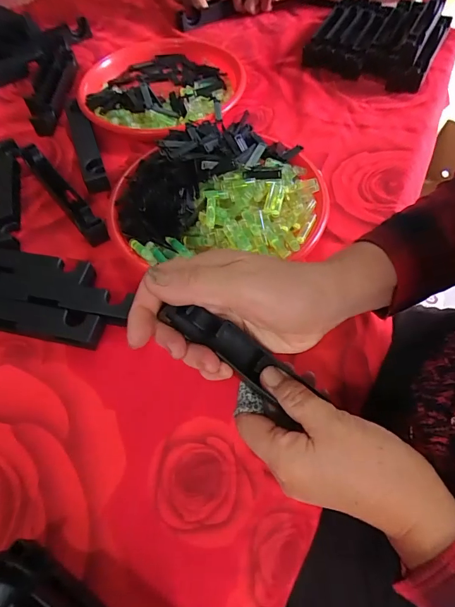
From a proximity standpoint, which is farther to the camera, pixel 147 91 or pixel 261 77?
pixel 261 77

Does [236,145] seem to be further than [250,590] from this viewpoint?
Yes

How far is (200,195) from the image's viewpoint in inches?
17.39

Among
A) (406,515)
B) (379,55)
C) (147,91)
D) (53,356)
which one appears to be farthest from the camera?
(379,55)

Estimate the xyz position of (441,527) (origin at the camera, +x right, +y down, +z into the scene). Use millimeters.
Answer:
(117, 122, 210)

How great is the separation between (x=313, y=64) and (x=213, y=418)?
0.584 m

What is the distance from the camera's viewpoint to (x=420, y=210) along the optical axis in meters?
0.284

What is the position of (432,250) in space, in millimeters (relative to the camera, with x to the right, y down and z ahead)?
(142, -37, 267)

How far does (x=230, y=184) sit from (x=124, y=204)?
4.97 inches

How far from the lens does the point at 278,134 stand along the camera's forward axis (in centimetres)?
55.7

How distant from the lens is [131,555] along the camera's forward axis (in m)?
0.304

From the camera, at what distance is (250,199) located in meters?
0.435

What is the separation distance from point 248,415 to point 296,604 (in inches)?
8.28

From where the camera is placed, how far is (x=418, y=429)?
328mm

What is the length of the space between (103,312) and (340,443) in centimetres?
26.4

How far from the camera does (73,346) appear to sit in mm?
398

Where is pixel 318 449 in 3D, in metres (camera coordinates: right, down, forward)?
(0.054, 0.087, 0.229)

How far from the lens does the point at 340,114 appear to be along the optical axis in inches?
22.72

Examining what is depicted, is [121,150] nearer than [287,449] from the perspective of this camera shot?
No

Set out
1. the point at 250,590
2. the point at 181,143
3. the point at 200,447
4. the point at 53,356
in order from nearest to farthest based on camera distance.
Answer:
the point at 250,590
the point at 200,447
the point at 53,356
the point at 181,143

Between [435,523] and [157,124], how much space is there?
0.532 meters

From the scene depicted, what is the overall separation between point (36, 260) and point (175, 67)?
0.431 meters

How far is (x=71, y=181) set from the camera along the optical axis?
0.534 metres
